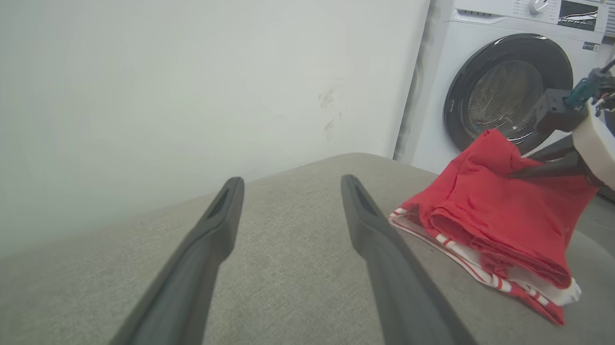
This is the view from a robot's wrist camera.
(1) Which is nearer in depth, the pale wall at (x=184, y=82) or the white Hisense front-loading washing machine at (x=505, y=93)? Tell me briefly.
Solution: the pale wall
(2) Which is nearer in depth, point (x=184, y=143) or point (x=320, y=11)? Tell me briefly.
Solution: point (x=184, y=143)
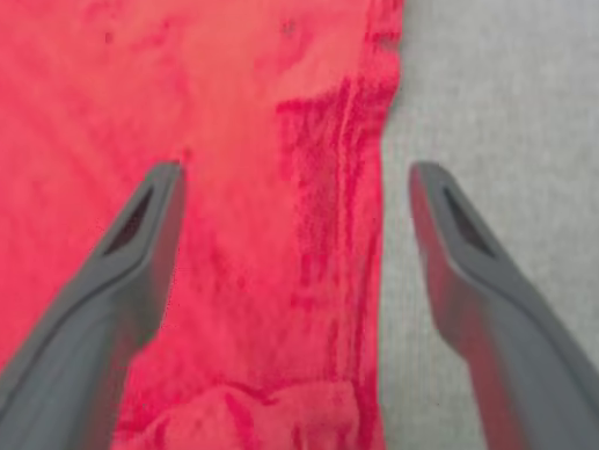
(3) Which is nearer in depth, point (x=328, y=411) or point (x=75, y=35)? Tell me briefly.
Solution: point (x=328, y=411)
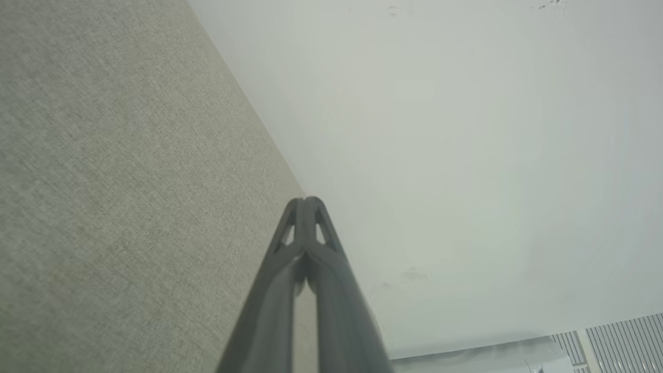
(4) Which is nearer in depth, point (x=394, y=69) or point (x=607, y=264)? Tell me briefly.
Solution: point (x=394, y=69)
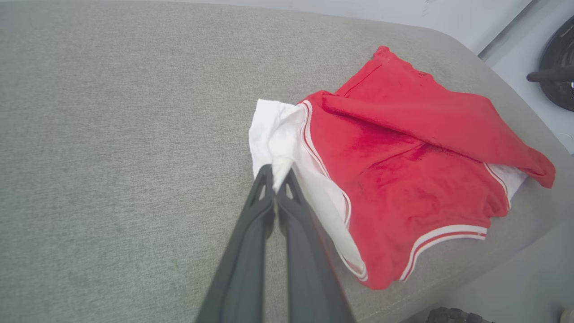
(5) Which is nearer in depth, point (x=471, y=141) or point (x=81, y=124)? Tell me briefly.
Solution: point (x=81, y=124)
